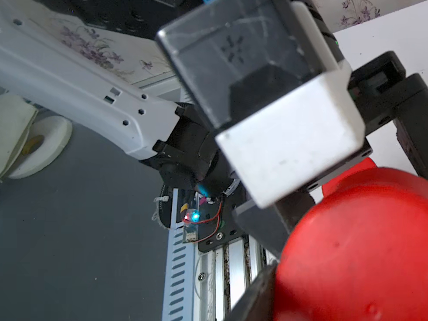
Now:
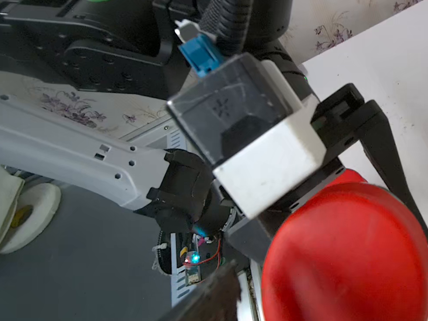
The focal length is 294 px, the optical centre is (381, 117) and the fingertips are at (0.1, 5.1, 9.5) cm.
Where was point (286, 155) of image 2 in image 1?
[316, 126]
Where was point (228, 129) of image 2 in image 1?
[240, 81]
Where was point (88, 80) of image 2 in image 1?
[97, 15]
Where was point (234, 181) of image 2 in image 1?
[243, 154]
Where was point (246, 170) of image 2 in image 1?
[261, 142]
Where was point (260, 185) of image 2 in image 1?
[278, 164]
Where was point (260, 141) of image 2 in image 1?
[283, 103]
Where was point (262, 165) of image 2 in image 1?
[283, 136]
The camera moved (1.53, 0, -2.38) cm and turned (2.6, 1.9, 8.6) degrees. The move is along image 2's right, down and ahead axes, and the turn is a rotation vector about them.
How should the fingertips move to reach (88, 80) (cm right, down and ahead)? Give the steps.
Same point in image 1: (97, 15)
Lens distortion: small, but non-square pixels can throw off triangulation
Depth ≈ 19.4 cm
Right of the camera ≈ -19.5 cm
Down from the camera ≈ -2.3 cm
From the fingertips = (right, down, depth) - fingertips = (-19.5, -2.3, 19.4) - (0.1, 5.1, 9.5) = (-19.6, -7.4, 9.9) cm
If I closed now, would that point be between the fingertips? no
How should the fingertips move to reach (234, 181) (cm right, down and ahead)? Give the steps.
Same point in image 1: (243, 154)
Lens distortion: small, but non-square pixels can throw off triangulation
Depth ≈ 10.2 cm
Right of the camera = (x - centre x) * depth / focal length = (234 - 381) * 10.2 / 294 = -5.1 cm
Down from the camera = (y - centre y) * depth / focal length = (181 - 117) * 10.2 / 294 = 2.2 cm
From the fingertips = (right, down, depth) - fingertips = (-5.1, 2.2, 10.2) - (0.1, 5.1, 9.5) = (-5.2, -2.9, 0.7) cm
If I closed now, would that point be between the fingertips? no
